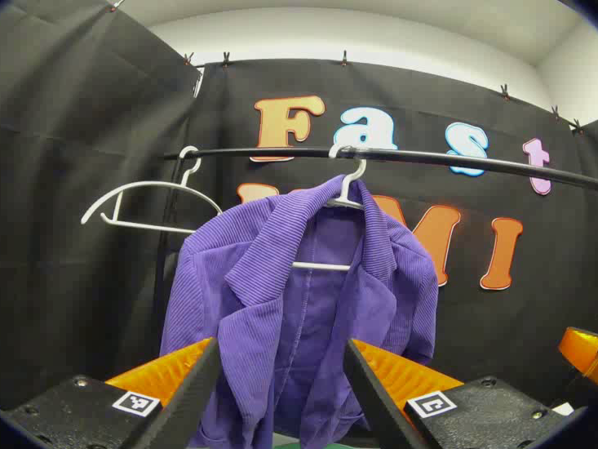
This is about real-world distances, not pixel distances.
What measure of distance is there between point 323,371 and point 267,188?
2.467ft

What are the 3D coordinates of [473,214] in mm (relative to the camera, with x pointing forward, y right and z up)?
(752, 602, 37)

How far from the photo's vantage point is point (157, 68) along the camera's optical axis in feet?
2.66

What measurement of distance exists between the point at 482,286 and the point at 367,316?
0.70 meters

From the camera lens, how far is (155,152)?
878 millimetres

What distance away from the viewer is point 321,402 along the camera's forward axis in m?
0.32

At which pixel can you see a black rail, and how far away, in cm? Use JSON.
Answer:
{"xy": [419, 158], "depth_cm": 30.4}

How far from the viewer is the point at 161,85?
0.86m

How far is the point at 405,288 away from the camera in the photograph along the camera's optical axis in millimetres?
342

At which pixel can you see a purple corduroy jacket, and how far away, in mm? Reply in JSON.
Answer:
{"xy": [296, 305], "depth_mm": 359}

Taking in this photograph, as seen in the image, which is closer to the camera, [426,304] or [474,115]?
[426,304]

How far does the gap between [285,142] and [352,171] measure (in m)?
0.28

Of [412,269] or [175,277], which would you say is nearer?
[175,277]

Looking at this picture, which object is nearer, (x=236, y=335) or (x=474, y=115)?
(x=236, y=335)

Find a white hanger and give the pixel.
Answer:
(347, 180)

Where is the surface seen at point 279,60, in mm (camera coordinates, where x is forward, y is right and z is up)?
(999, -82, 879)

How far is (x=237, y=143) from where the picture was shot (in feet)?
3.23

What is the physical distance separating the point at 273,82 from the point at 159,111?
515 millimetres

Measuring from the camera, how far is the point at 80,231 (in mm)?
580

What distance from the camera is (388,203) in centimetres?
82.3
